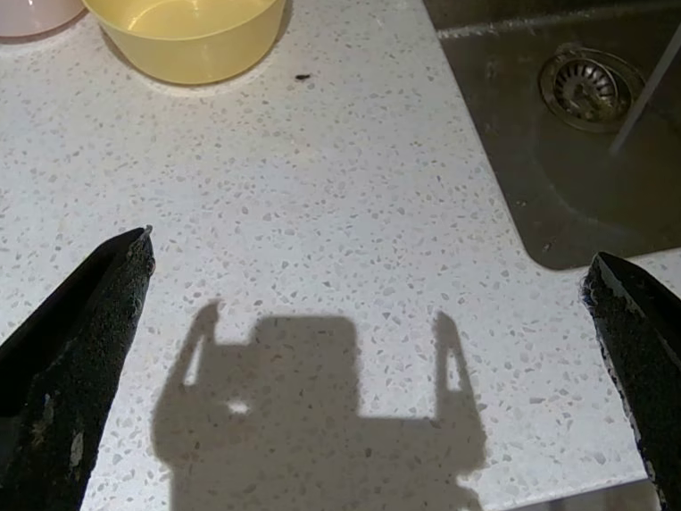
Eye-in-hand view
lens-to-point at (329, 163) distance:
0.329m
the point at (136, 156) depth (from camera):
0.330m
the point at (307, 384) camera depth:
0.268m
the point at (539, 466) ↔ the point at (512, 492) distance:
0.017m
